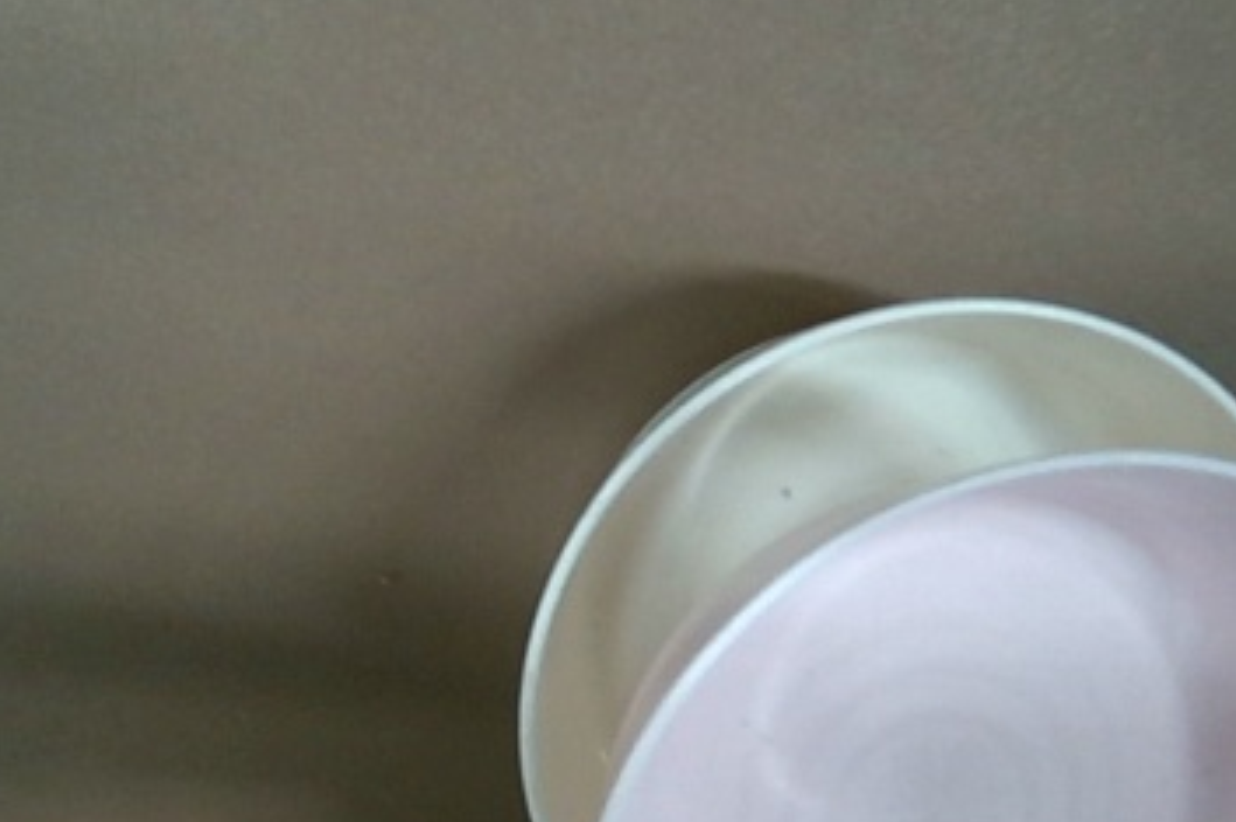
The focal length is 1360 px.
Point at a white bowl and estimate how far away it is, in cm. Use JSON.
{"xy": [800, 477], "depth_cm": 19.9}
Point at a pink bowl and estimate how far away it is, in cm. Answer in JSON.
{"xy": [1087, 809], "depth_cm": 17.8}
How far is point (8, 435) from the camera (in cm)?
20.4
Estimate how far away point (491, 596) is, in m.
0.222
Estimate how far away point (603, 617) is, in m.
0.208
